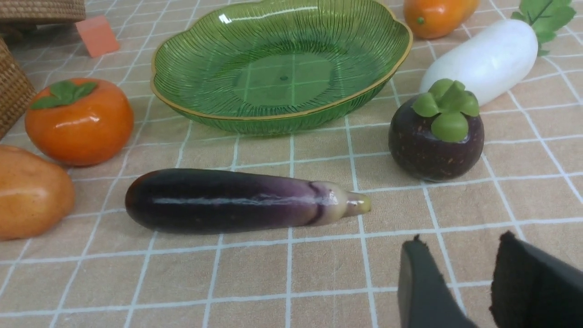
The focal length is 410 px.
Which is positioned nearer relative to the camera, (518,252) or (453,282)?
(518,252)

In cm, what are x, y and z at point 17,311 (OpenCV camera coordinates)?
(-17.8, 8.9, 26.0)

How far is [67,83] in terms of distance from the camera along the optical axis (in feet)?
1.162

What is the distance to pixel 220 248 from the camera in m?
0.278

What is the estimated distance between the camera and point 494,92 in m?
0.333

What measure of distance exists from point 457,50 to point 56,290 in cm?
33.9

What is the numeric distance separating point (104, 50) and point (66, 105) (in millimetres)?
233

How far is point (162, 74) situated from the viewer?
401mm

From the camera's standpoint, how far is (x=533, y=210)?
27.0cm

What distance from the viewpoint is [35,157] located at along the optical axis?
0.977 ft

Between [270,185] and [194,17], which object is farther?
[194,17]

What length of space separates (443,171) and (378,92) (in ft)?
0.355

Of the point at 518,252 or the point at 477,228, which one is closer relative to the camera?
the point at 518,252

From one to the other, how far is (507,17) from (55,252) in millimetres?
498

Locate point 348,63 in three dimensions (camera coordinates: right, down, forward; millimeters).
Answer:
(51, -113, 433)

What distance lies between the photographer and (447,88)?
27.1cm

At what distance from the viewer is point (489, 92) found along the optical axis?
329 mm

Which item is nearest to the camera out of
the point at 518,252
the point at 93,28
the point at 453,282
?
the point at 518,252

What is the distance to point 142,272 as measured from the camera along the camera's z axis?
271 millimetres

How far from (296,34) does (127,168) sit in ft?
0.810

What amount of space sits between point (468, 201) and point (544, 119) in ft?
0.378

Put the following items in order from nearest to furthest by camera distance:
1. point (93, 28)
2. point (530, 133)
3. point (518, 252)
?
point (518, 252), point (530, 133), point (93, 28)

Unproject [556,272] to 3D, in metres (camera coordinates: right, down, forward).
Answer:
(0.056, 0.022, 0.090)
